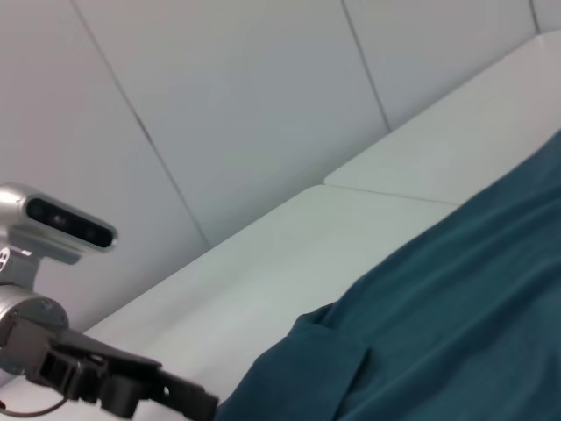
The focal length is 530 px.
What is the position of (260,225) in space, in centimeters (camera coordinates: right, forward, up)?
(-3.9, 83.0, -2.0)

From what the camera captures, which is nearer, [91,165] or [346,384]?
[346,384]

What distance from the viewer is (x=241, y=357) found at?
20.80 inches

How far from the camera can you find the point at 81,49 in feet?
2.514

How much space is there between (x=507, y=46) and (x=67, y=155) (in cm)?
81.1

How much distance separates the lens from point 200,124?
0.851 metres

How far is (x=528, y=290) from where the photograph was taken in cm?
42.6

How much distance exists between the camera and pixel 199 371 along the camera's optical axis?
540 mm

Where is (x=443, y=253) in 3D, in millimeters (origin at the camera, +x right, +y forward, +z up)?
(156, 524, -40)

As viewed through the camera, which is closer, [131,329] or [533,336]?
[533,336]

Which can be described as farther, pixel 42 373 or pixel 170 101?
pixel 170 101

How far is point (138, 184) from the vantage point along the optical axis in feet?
2.757

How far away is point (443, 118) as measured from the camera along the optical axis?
0.881 meters

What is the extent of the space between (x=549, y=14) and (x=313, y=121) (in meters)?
0.500

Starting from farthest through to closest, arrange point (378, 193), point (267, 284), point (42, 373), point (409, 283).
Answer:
point (378, 193) → point (267, 284) → point (409, 283) → point (42, 373)

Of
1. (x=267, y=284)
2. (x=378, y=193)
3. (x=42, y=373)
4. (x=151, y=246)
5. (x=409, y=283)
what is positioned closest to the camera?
(x=42, y=373)

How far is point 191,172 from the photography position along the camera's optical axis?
865mm

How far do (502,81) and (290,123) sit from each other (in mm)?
368

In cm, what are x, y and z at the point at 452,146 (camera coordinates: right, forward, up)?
(23.9, 76.3, 9.6)

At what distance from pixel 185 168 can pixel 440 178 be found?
1.319 ft

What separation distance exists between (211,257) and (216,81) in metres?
0.280

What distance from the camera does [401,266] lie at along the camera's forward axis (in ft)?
1.757

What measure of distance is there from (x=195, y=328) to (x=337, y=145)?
455mm
